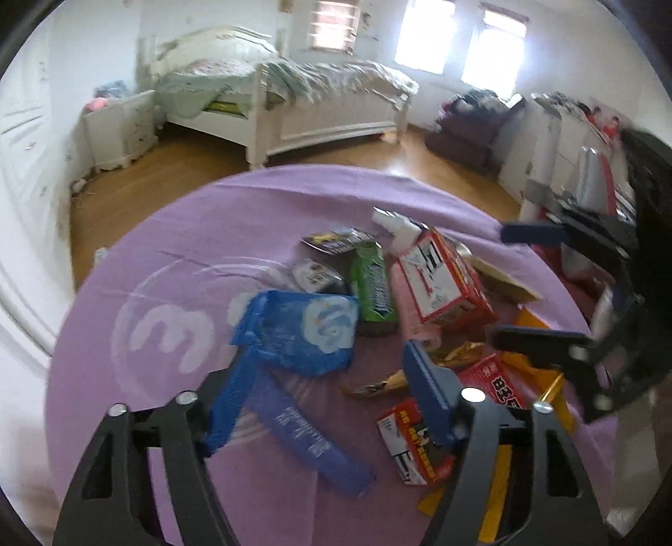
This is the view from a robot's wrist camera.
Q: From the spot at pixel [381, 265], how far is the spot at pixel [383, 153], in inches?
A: roughly 86.3 inches
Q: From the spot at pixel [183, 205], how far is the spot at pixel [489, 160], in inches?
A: roughly 115.8 inches
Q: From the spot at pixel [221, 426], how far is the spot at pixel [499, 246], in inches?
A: roughly 13.5 inches
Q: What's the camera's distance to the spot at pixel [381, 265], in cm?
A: roughly 20.5 centimeters
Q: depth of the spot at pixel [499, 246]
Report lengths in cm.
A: roughly 27.9 centimeters
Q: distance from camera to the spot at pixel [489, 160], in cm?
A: roughly 216.3 centimeters
